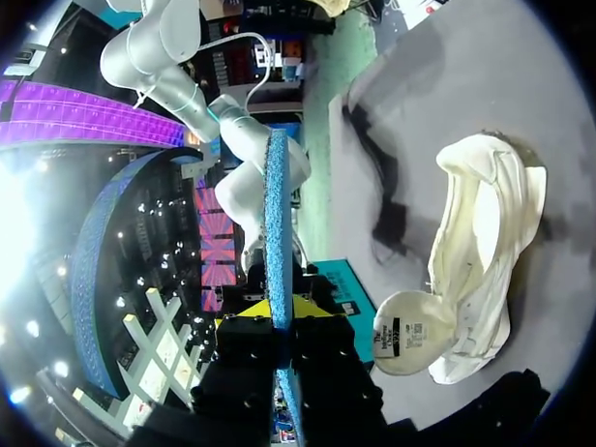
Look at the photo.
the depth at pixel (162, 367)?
Roughly 360.5 cm
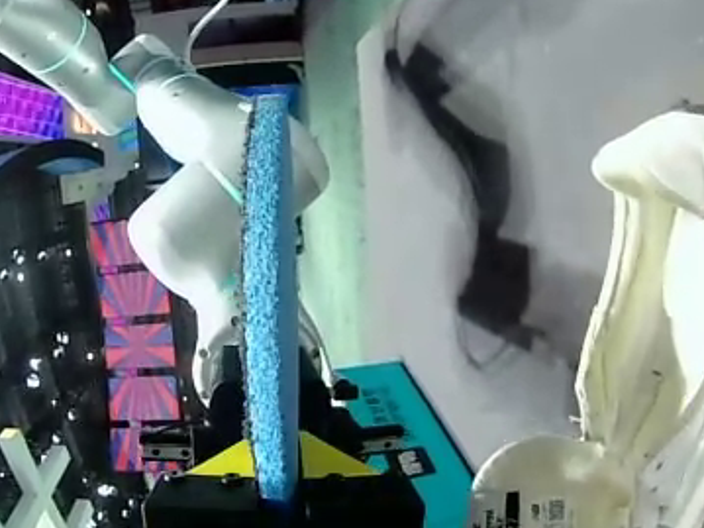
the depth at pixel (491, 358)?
Roughly 43.1 cm
